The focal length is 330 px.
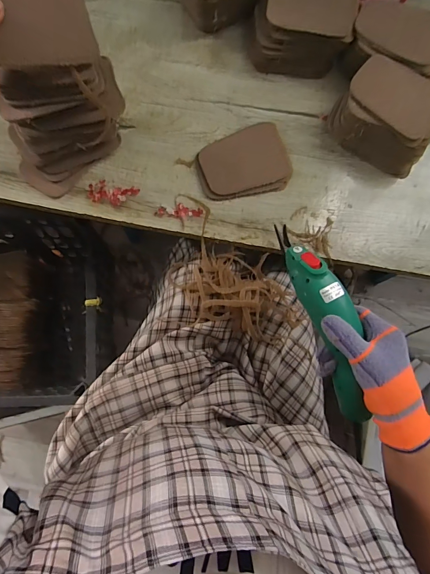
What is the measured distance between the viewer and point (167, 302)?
48.2 centimetres

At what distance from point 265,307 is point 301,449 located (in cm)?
23.3

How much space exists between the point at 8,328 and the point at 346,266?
919mm

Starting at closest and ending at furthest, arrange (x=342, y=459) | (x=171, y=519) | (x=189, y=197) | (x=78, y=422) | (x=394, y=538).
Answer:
(x=171, y=519), (x=394, y=538), (x=342, y=459), (x=78, y=422), (x=189, y=197)

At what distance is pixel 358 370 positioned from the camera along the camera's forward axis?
1.084 ft

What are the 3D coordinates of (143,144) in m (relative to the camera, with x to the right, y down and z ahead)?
(-0.108, -0.204, 0.519)

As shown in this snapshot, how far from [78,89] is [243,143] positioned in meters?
0.223

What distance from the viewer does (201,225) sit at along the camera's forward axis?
48.9cm

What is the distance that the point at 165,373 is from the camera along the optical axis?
425 millimetres

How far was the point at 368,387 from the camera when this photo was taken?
0.331 meters

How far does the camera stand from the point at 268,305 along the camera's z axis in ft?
1.599

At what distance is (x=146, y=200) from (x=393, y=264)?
14.39 inches

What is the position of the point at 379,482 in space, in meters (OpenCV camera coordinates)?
(0.148, 0.178, 0.286)

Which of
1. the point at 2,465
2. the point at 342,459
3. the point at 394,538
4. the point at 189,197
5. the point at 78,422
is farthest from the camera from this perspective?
the point at 2,465

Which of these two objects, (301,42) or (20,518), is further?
(301,42)

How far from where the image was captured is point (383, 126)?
0.481 m

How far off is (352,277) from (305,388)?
2.141ft

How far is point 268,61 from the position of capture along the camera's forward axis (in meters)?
0.554

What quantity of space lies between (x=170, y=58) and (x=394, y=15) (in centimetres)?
32.6

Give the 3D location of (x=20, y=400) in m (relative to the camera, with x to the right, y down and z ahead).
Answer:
(-0.320, 0.189, 0.514)

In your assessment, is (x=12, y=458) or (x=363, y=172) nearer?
(x=363, y=172)

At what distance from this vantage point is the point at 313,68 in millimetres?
555

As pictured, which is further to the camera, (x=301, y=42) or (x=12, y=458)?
(x=12, y=458)
